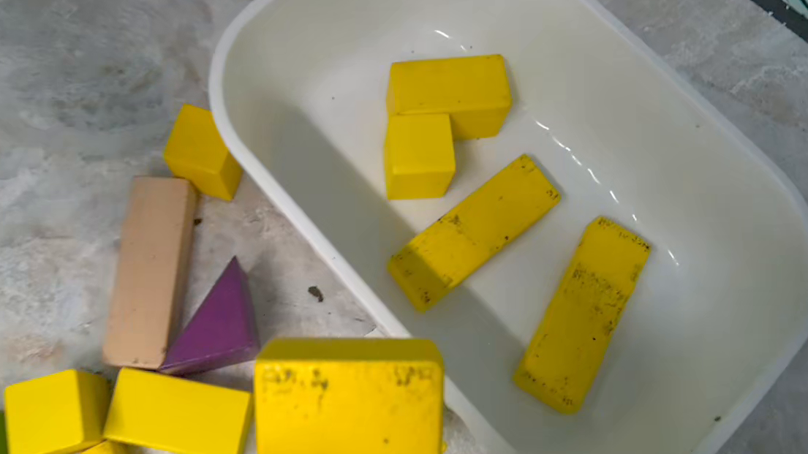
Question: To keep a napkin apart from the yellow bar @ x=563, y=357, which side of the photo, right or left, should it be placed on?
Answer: left

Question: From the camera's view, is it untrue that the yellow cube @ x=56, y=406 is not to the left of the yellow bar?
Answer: yes

